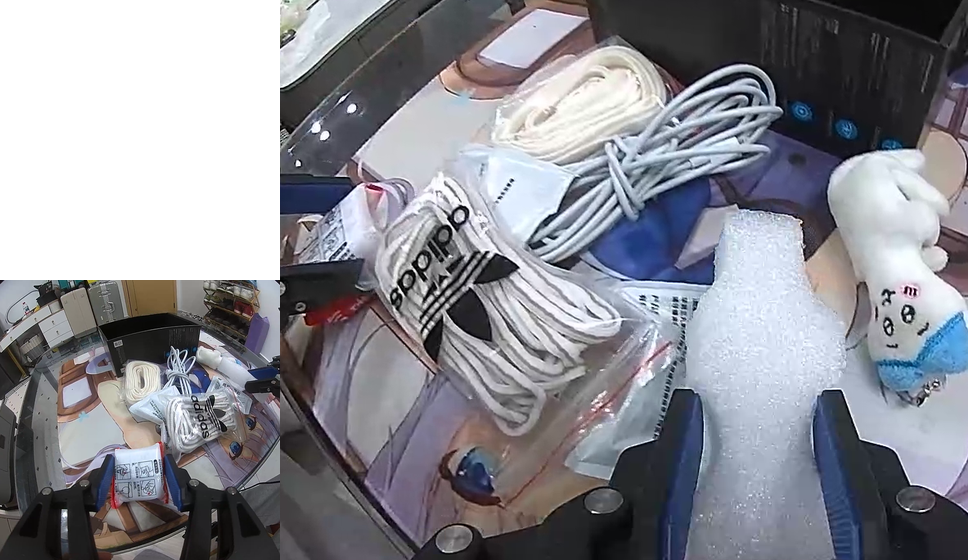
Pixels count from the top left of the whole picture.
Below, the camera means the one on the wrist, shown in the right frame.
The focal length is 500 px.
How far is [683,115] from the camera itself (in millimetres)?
184

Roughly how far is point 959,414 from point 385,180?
0.297m

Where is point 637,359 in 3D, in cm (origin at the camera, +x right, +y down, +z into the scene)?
(0.4, 2.4, 15.1)

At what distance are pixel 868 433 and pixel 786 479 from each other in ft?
0.179

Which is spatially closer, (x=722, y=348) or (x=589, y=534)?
(x=589, y=534)

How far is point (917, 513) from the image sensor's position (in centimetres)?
6.4

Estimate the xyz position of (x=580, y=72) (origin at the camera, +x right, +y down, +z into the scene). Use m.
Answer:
(-0.025, -0.097, 0.226)

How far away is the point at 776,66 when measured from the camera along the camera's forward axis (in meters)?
0.185

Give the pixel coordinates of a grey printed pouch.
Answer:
[614, 437]

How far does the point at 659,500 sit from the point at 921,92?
16.0 centimetres

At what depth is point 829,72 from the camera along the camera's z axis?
170mm

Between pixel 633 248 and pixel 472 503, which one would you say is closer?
pixel 472 503

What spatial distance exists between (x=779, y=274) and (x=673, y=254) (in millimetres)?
72

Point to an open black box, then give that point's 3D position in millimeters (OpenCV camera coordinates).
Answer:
(782, 28), at (56, -97, 168)

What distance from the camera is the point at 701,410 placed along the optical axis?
0.114 metres

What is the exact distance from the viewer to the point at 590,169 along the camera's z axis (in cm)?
20.2

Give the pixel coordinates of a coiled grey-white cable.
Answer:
(667, 146)

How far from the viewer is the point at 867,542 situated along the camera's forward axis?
0.063 metres

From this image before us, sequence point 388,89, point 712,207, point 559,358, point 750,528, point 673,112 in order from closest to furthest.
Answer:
1. point 750,528
2. point 559,358
3. point 673,112
4. point 712,207
5. point 388,89

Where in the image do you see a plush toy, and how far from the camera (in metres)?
[901,274], 0.139 metres

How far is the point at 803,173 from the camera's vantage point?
20.1cm
